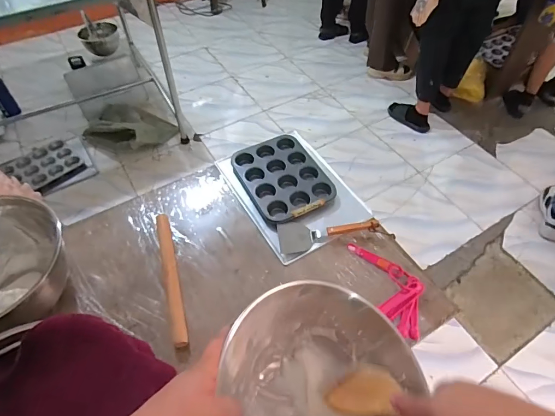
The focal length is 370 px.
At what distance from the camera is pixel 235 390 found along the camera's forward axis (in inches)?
15.90

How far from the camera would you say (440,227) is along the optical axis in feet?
4.852

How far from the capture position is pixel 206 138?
185.2 centimetres

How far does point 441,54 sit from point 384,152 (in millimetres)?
519

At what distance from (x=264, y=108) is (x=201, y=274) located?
141.9cm

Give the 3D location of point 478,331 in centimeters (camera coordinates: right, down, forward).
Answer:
(71.8, 44.1, 130.3)

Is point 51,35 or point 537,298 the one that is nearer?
point 537,298

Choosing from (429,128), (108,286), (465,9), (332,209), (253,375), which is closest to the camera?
(253,375)

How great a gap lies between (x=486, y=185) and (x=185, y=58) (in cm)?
179.3

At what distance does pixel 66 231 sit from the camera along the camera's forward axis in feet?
2.736

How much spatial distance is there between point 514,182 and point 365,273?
135.2 cm

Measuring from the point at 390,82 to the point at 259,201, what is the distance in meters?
1.559

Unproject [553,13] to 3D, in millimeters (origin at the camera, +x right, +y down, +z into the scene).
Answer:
(1173, -826, 1548)

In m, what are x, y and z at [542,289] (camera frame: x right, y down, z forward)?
(1.007, 0.311, 1.384)

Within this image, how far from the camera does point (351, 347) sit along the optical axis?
0.474 meters

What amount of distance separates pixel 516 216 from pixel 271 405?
1534 mm

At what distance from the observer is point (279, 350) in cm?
46.4

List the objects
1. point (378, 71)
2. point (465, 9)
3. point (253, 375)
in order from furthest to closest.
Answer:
point (378, 71)
point (465, 9)
point (253, 375)

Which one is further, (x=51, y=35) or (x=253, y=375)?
(x=51, y=35)

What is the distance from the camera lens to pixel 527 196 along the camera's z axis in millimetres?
1676

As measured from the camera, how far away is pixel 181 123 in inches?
73.62

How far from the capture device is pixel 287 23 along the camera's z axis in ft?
8.203

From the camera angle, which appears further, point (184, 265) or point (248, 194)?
point (248, 194)
